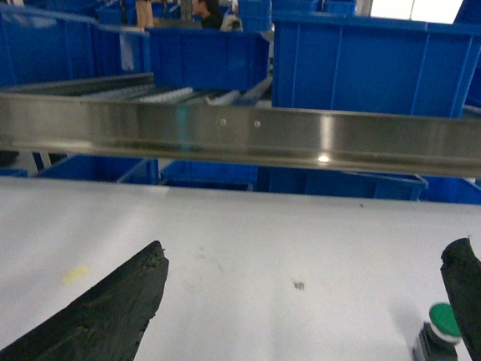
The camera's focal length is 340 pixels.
Q1. How far above or below the gripper's pointing line does the green button at (443, 316) sit in the in-hand camera?
A1. down by 199 mm

Q2. Project the fingertip-to-green button at (443, 316) vector onto the approach axis: how long is it?
A2. 130 mm

Q3. Is the gripper to the left of the green button at (443, 316) in the image?
A3. yes

